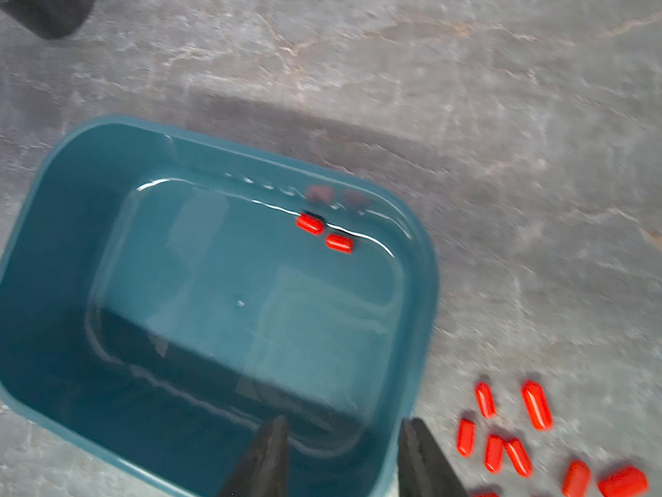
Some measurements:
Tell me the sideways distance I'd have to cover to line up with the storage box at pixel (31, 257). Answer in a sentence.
The left/right displacement of the storage box at pixel (31, 257) relative to the tool tip is 7.5 in to the left.

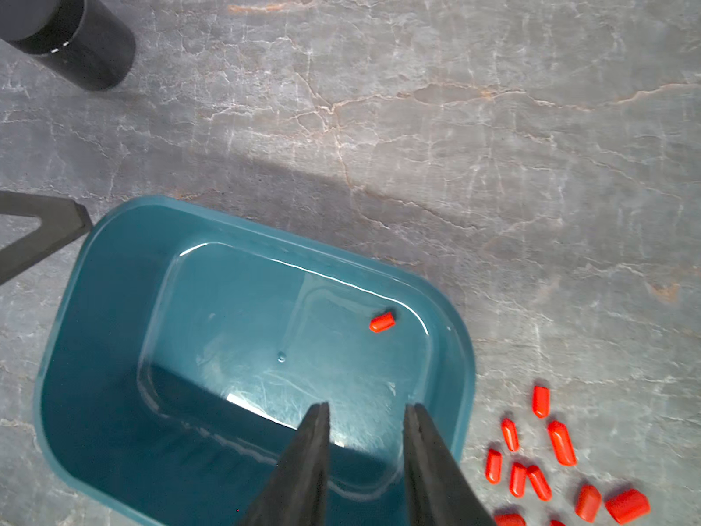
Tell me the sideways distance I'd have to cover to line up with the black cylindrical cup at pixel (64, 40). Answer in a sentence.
The left/right displacement of the black cylindrical cup at pixel (64, 40) relative to the tool tip is 8.6 in to the left.

